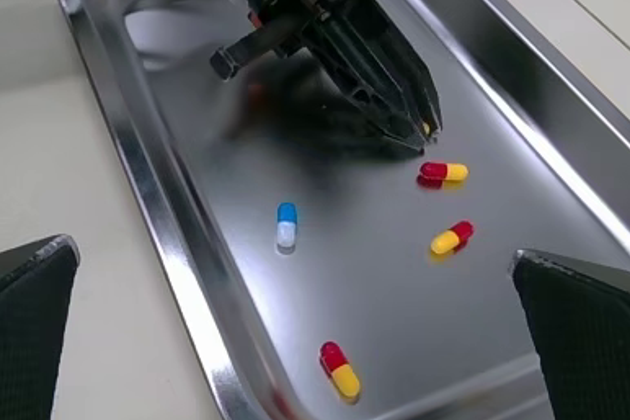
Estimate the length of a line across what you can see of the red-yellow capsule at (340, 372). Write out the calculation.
Real span ≈ 2.3 cm
Endpoints: (324, 344), (356, 399)
Apparent span = sqrt((356 - 324)^2 + (399 - 344)^2) = 64 px
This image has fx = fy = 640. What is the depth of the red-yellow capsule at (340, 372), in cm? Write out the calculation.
Distance = focal length * real span / apparent span = 640 * 2.3 / 64 = 23.0 cm
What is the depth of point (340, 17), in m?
0.28
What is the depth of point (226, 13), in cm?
34.8
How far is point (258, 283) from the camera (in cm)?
25.5
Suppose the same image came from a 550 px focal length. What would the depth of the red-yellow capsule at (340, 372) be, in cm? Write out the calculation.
Distance = focal length * real span / apparent span = 550 * 2.3 / 64 = 19.8 cm
